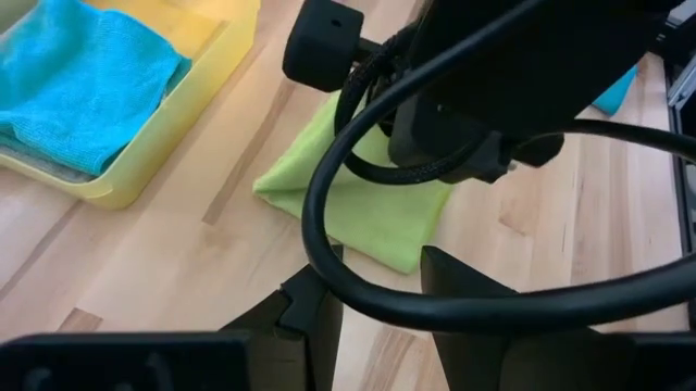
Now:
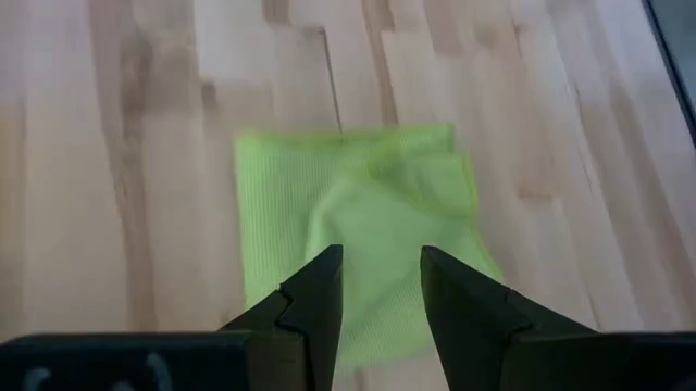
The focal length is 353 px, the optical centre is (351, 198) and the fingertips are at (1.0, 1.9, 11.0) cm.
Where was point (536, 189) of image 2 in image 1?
[516, 224]
